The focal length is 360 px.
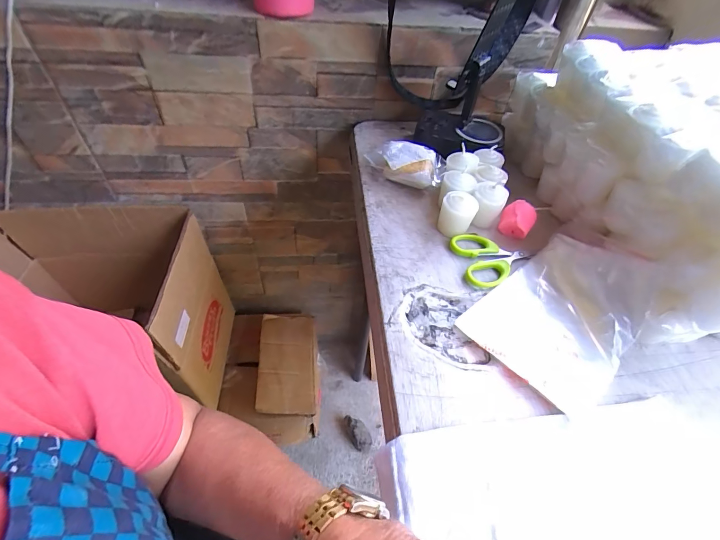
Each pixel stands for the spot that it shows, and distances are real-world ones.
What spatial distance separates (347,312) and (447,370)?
0.726 meters

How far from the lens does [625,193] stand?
34.2 cm

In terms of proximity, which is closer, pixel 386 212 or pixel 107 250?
pixel 386 212

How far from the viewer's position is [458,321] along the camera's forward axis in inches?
13.33

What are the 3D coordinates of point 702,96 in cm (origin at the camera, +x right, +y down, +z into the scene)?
(33.8, -17.1, 35.5)

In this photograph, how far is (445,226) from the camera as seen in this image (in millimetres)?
402

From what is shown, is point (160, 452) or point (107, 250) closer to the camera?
point (160, 452)

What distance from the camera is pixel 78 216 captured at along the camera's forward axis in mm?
702

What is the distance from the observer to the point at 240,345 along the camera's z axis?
2.988 ft

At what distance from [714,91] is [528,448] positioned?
0.401 metres

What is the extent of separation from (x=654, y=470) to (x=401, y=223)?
0.302 meters

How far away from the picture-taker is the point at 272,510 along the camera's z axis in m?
0.200

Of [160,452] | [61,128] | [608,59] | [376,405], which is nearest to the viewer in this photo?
[160,452]

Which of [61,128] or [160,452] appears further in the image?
[61,128]

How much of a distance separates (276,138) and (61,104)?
0.324 m

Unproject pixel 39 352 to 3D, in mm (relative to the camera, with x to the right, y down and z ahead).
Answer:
(-151, 39, 170)

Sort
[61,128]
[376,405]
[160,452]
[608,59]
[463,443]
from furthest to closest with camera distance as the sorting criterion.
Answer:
[376,405]
[61,128]
[608,59]
[463,443]
[160,452]

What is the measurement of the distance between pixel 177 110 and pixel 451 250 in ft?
1.587

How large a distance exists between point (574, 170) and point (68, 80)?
698 mm

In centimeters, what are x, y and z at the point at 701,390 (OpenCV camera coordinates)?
(29.3, 10.4, 30.9)

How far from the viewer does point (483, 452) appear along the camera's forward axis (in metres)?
0.261

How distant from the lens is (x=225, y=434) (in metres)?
0.255

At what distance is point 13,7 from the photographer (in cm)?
47.3
